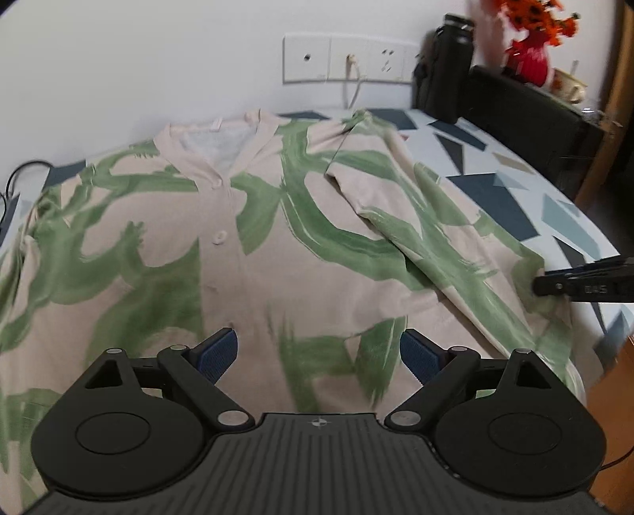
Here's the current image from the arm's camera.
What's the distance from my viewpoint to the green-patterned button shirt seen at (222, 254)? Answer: 9.8 in
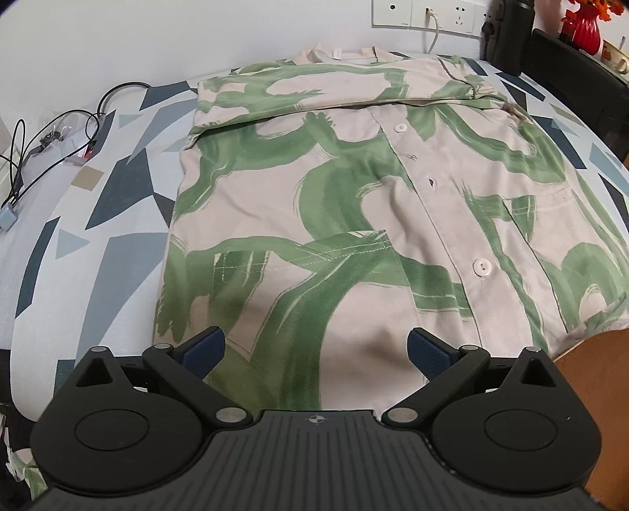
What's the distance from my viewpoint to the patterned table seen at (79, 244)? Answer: 10.3 in
